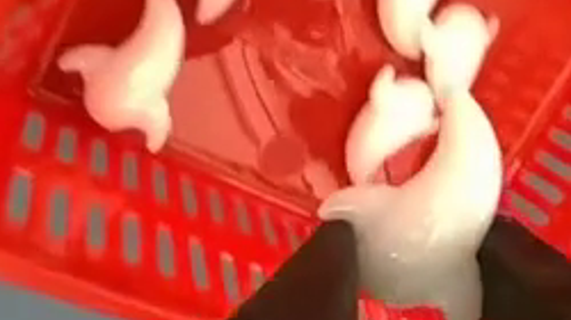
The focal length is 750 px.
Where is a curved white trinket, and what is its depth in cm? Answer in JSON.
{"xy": [126, 72], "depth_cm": 15.2}
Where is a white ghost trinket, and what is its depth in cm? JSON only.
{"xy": [396, 120], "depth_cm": 17.8}
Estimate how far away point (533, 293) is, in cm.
8.2
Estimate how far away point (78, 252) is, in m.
0.12
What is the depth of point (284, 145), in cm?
18.0
